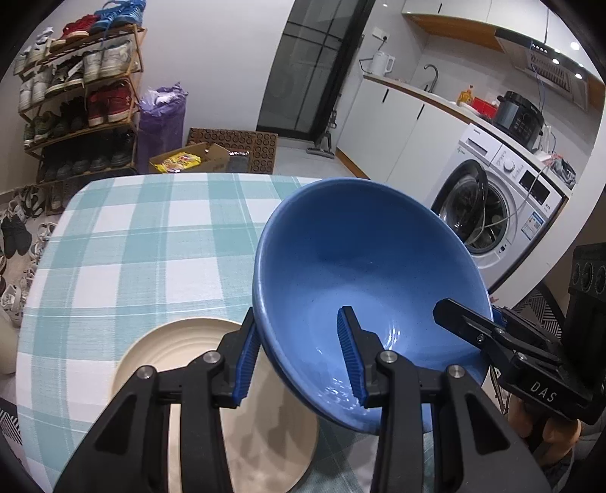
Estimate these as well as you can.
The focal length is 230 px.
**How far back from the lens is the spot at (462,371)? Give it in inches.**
Roughly 2.4in.

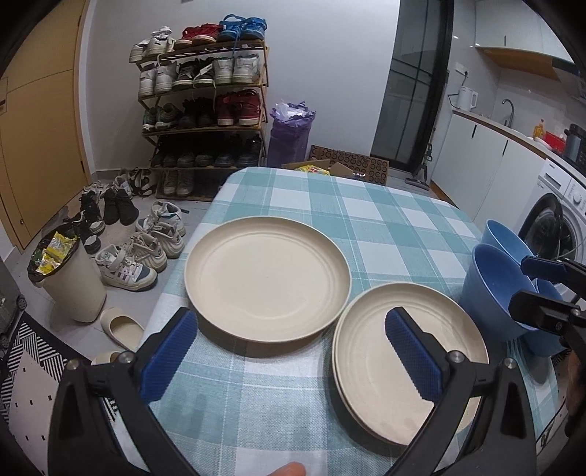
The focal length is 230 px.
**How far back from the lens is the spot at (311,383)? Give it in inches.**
Roughly 7.2in.

